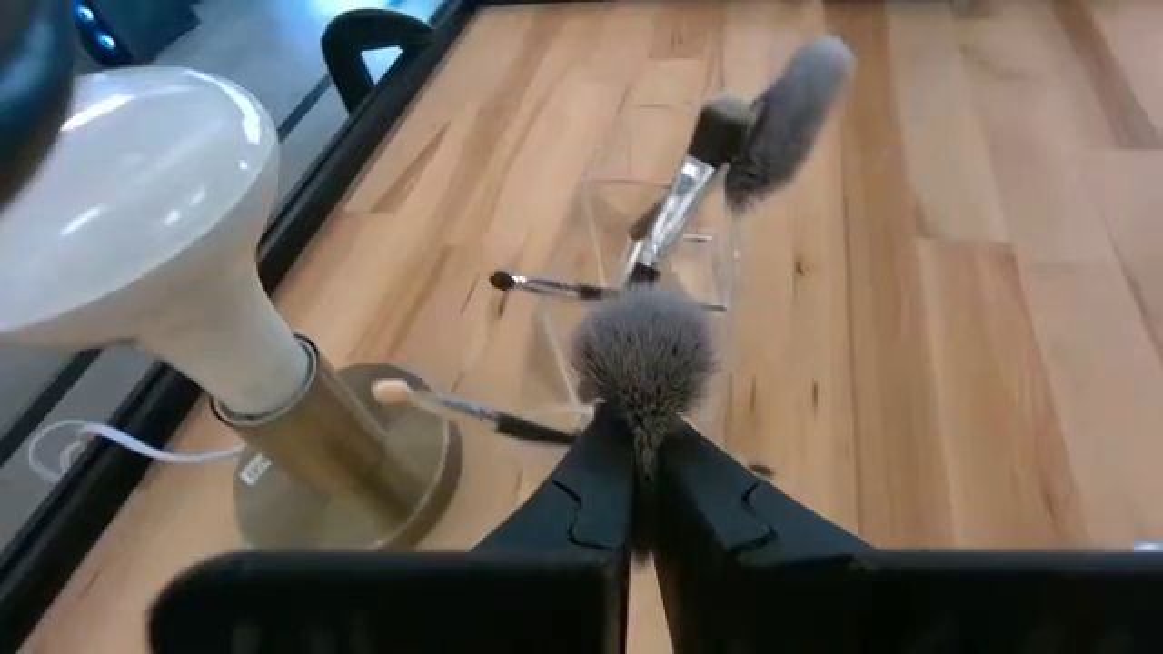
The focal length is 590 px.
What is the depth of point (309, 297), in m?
0.344
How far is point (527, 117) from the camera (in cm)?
42.9
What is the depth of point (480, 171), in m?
0.397
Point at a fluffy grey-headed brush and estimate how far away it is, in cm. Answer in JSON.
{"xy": [793, 106], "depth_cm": 18.3}
